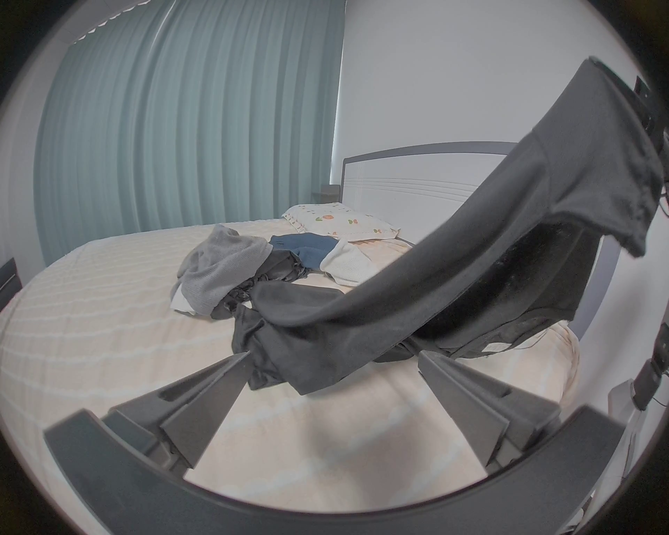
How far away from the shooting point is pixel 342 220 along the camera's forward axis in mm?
784

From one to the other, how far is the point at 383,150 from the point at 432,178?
379 mm

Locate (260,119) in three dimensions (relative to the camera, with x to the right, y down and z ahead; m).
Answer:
(-0.573, -1.155, 1.114)

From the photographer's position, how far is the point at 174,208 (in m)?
1.11

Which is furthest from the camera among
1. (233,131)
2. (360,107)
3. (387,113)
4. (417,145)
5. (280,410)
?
(233,131)

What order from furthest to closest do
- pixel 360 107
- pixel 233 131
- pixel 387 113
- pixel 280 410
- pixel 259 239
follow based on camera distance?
pixel 233 131, pixel 360 107, pixel 387 113, pixel 259 239, pixel 280 410

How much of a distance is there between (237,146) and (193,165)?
1.201 feet

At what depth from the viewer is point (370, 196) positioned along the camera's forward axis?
3.237 ft

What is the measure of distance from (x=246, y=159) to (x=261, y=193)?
300 millimetres

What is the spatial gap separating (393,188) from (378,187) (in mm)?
124

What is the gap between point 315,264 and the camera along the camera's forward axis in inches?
18.61

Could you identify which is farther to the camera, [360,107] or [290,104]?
[290,104]

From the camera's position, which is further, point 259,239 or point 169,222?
point 169,222

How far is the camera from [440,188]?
587 mm

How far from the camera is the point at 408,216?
75.5 cm

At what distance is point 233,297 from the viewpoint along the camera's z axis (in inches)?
12.68

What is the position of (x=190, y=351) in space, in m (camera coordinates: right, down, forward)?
(-0.223, 0.132, 0.221)

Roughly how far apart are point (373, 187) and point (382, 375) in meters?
0.96

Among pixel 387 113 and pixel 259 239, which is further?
pixel 387 113

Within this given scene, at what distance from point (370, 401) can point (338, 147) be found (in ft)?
5.35

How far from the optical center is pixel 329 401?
0.623 feet

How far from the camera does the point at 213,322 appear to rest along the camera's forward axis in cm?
28.8

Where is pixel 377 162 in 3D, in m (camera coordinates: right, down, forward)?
(0.243, -0.578, 0.894)
